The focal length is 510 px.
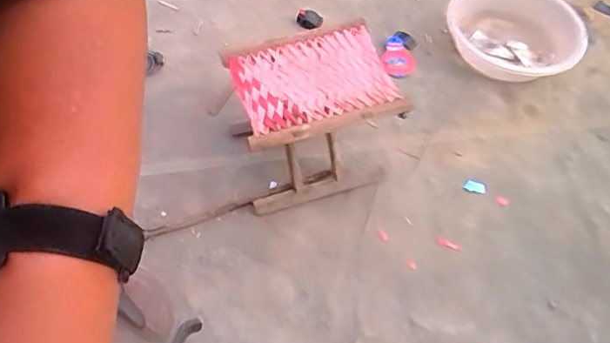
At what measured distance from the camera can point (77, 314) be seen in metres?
0.223

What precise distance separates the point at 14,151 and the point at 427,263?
3.294 ft

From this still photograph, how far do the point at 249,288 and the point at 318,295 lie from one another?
0.465 ft

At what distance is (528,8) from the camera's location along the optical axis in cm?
136.7

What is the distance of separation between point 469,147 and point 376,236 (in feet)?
1.082

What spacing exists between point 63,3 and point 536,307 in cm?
109.4

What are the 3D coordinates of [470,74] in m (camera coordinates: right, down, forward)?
(0.427, -0.258, 1.368)

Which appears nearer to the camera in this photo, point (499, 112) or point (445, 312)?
point (445, 312)

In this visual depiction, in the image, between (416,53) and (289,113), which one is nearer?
(289,113)

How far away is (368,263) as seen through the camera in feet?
3.676

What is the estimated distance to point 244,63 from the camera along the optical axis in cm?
99.1

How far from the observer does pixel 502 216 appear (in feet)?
3.873

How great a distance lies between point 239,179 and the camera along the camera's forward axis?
1.189m

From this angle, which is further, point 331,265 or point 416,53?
point 416,53

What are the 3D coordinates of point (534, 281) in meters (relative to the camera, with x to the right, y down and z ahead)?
(0.462, 0.219, 1.121)

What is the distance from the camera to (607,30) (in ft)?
4.748

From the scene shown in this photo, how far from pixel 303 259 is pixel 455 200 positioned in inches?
14.79

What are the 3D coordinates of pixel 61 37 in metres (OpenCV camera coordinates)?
(-0.114, -0.062, 0.225)

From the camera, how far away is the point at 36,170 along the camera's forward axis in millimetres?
220

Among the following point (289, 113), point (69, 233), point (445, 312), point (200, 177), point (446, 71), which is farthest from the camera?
point (446, 71)

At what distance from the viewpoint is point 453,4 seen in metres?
1.434

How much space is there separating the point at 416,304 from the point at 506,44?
2.411 ft

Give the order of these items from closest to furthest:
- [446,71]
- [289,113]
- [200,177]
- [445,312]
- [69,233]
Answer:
[69,233] → [289,113] → [445,312] → [200,177] → [446,71]
